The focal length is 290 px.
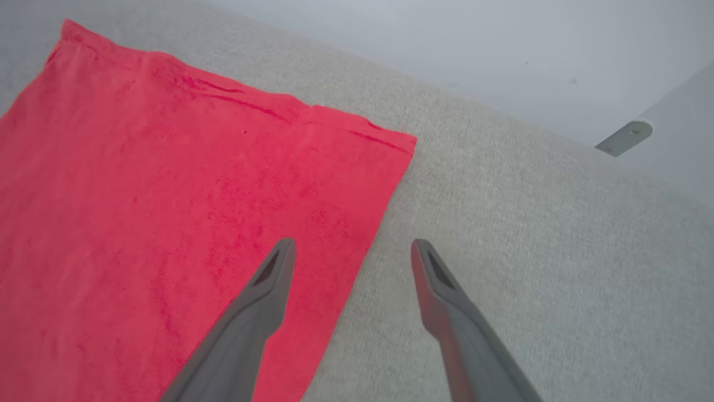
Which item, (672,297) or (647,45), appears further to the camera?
(647,45)

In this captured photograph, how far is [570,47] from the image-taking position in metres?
0.336

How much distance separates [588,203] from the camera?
0.260 m

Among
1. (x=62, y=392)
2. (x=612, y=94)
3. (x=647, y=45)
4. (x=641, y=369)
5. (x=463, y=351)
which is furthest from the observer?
(x=612, y=94)

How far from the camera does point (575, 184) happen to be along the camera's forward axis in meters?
0.267

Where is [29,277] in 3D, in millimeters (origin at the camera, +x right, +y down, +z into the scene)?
(-232, 54, 191)

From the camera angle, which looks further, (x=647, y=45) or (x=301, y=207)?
(x=647, y=45)

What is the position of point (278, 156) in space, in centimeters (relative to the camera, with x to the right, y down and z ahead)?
(-6.4, -3.6, 23.7)

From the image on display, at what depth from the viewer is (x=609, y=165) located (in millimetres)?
283

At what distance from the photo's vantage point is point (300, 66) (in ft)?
0.942

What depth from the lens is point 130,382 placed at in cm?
17.8

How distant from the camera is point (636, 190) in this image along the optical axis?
276 mm

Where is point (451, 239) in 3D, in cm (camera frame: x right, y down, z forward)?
(7.2, 3.0, 22.7)

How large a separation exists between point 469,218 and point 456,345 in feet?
0.586

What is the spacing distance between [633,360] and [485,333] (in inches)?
9.49

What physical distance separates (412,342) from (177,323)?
15.6 cm

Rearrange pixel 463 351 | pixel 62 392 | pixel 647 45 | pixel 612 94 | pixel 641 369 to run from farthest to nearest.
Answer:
pixel 612 94 > pixel 647 45 > pixel 641 369 > pixel 62 392 > pixel 463 351

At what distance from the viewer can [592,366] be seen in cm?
20.7

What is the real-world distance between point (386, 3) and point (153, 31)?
0.274m

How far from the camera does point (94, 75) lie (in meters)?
0.257

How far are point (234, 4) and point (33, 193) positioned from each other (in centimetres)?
40.1

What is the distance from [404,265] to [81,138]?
0.282 meters

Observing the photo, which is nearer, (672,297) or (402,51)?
(672,297)
